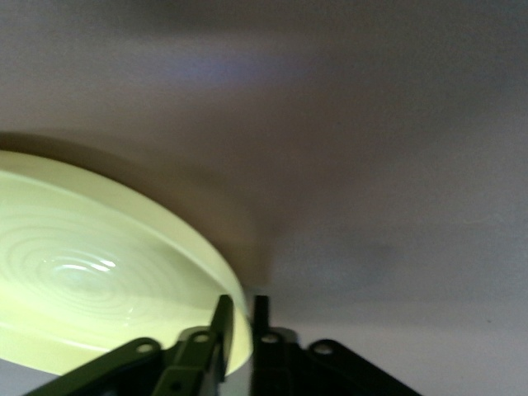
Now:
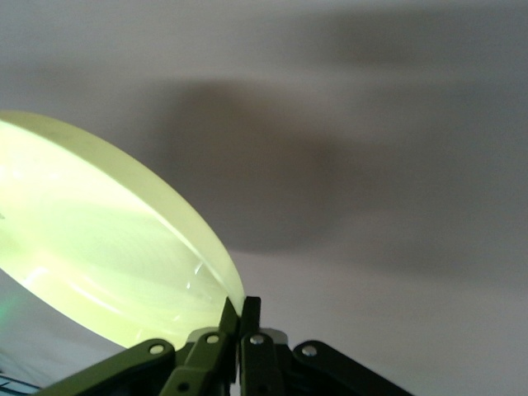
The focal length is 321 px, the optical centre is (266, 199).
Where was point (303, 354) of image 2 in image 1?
on the gripper
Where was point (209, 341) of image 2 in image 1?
on the gripper
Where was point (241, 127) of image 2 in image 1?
out of view
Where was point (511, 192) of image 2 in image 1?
[272, 179]
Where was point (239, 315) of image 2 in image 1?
on the gripper
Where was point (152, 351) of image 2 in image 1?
on the gripper
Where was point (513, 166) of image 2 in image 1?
[249, 121]
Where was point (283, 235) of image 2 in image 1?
out of view
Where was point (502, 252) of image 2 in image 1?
[307, 281]
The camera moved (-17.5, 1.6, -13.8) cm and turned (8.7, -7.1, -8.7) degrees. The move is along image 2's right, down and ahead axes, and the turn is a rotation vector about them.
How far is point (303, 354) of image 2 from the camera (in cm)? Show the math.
Same point in image 1: it moves with the camera, so can't triangulate
Depth: about 10.7 cm
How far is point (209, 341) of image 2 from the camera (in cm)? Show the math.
Same point in image 1: it moves with the camera, so can't triangulate
Depth: about 11.6 cm
